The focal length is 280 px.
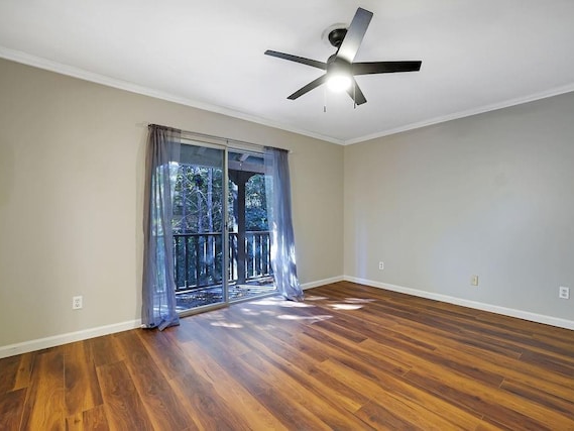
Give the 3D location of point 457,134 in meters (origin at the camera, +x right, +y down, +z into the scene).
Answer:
(2.22, -1.04, 3.51)

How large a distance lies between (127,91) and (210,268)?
8.28 ft

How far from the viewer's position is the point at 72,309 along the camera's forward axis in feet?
8.46

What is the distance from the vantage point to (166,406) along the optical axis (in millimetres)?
1712

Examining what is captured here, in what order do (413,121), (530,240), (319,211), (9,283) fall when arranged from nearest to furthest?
(9,283) → (530,240) → (413,121) → (319,211)

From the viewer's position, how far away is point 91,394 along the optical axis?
1845mm

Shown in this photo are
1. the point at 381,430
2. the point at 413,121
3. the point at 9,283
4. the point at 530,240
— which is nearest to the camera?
the point at 381,430

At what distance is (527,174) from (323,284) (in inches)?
120

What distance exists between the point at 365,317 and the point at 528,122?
2.82 meters

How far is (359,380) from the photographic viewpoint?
1.94 metres

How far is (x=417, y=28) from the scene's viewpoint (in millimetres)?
1926

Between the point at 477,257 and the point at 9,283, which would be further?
the point at 477,257

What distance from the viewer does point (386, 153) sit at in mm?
4277

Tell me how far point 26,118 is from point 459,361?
13.3 ft

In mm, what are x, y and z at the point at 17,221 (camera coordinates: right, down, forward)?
(-2213, 51, 2367)

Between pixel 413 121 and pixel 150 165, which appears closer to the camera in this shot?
pixel 150 165

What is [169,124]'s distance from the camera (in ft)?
10.2

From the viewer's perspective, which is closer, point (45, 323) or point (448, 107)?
point (45, 323)

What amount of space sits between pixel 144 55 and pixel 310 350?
2842 mm

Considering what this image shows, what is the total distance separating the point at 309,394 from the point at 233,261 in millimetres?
3003

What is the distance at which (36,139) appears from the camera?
2.44 metres

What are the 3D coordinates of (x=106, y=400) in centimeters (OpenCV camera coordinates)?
(-113, 116, 178)

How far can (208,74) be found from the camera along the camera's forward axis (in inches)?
103
